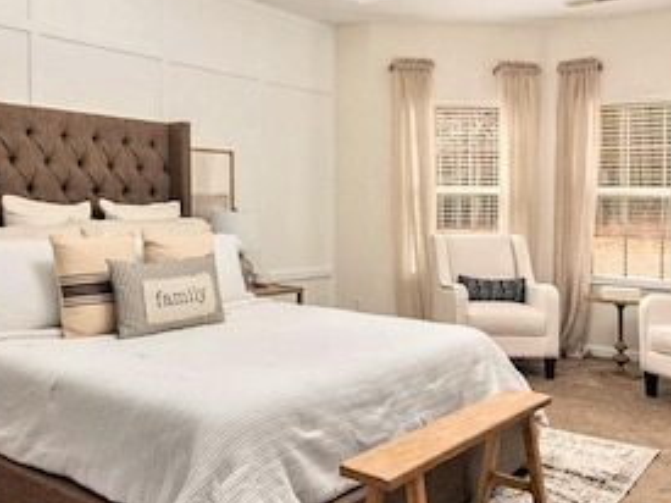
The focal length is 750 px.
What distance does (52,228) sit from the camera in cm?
339

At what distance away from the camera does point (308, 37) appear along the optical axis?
5789 mm

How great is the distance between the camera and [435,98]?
6150 millimetres

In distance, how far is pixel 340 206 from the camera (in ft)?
20.2

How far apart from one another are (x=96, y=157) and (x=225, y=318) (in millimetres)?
1338

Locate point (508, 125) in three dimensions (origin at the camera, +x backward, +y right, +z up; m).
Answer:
(-6.21, 1.36, 1.02)

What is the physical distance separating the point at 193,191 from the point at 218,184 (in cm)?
25

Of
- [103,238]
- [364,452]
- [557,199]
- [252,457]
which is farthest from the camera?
[557,199]

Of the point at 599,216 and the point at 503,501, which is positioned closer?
the point at 503,501

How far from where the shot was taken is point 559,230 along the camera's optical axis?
6.11m

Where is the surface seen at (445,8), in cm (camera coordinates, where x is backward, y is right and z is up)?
(-560, 79, 180)

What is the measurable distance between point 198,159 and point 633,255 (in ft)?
11.4

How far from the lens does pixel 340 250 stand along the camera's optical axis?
6.18 metres

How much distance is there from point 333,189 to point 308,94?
813 millimetres

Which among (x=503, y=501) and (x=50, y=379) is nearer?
(x=50, y=379)

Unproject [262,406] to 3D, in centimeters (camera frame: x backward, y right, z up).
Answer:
(-206, -21, -42)

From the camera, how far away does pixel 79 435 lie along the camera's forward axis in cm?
218

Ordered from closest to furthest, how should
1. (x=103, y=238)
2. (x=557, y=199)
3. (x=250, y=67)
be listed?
(x=103, y=238)
(x=250, y=67)
(x=557, y=199)

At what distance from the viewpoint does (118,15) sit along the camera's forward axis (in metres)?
4.18

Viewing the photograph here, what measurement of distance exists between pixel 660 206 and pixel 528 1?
1878mm

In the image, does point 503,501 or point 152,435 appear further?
point 503,501

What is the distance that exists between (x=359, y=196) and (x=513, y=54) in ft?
5.58

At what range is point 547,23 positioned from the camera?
616 centimetres
